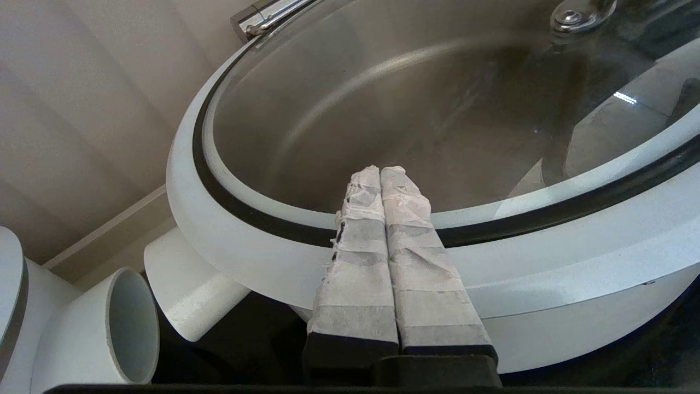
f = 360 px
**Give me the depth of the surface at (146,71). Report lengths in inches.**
13.0 in.

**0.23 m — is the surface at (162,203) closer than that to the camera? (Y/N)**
N.

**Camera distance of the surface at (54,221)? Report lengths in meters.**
0.356 m.

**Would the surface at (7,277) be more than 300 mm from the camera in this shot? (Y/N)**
N.

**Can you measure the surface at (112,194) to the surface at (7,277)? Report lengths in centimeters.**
20.7 cm.

